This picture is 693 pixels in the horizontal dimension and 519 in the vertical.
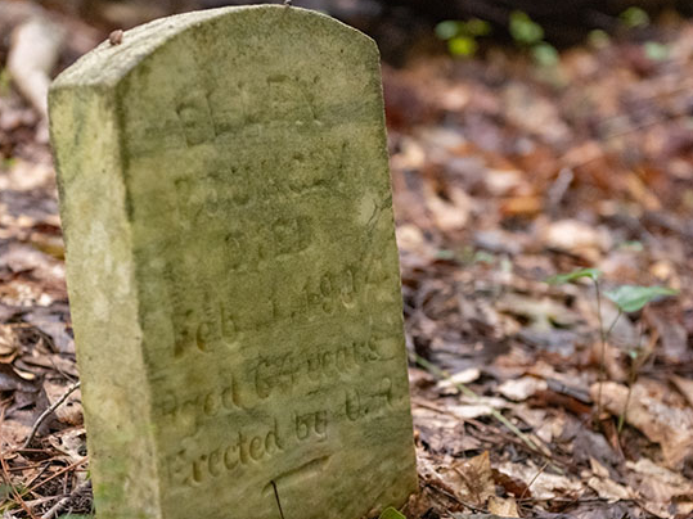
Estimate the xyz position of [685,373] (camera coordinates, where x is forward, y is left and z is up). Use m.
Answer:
(3.57, -1.28, -0.43)

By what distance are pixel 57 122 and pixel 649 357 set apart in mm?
2600

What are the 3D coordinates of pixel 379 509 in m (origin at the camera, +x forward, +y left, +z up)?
(2.35, -0.08, -0.63)

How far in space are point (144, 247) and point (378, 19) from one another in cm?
541

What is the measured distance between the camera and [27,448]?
2.30 meters

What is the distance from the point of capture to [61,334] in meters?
2.83

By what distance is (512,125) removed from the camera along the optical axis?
6.26 metres

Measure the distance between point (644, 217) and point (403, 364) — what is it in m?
3.18

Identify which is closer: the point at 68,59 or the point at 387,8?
the point at 68,59

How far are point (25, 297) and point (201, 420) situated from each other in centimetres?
136

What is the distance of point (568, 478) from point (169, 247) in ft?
5.05

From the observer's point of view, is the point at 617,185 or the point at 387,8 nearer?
the point at 617,185

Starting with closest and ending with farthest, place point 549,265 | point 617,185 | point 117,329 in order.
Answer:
1. point 117,329
2. point 549,265
3. point 617,185

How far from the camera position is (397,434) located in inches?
92.8

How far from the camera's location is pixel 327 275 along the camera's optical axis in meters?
2.15

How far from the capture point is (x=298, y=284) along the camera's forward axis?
2.08 metres

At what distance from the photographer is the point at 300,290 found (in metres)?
2.09

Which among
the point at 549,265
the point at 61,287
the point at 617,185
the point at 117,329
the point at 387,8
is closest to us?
the point at 117,329

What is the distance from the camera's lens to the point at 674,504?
9.03 feet

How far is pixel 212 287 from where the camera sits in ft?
6.22

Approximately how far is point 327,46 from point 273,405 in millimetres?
813

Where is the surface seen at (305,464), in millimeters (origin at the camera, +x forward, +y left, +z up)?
(2159, 96, -478)

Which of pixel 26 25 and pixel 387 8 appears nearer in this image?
pixel 26 25
